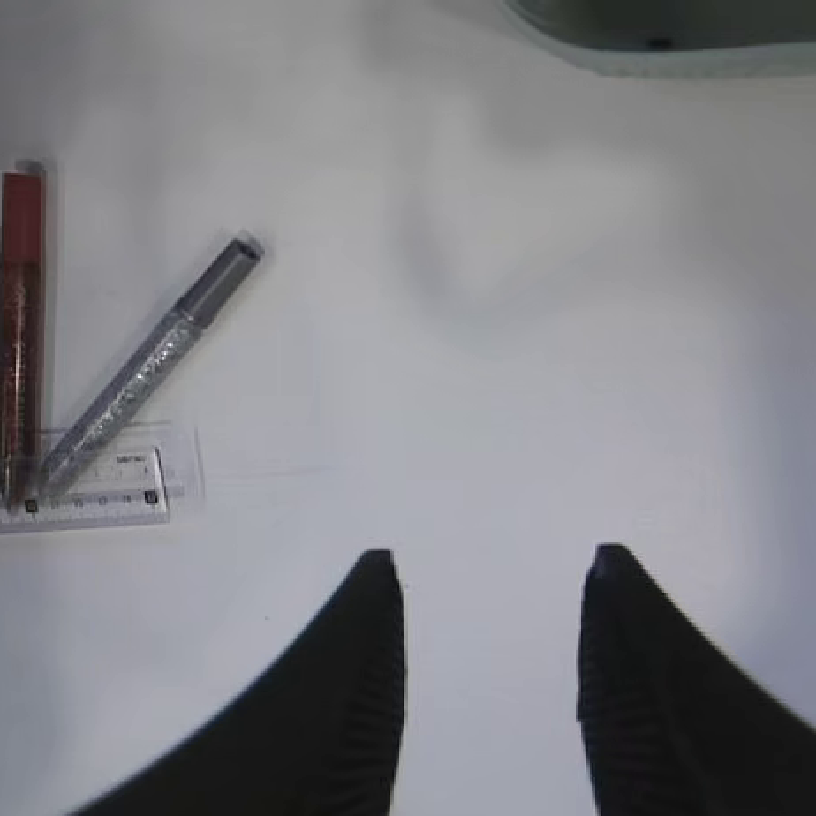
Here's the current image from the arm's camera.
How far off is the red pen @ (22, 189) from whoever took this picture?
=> 12.6 inches.
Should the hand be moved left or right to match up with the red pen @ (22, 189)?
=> Left.
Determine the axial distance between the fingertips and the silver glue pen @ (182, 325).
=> 7.8 inches.
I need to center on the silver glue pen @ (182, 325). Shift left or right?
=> Left.
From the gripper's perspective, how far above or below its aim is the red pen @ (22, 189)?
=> 0.3 inches up.
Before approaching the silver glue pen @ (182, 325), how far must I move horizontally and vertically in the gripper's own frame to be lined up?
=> 4.2 inches left, 1.4 inches down.
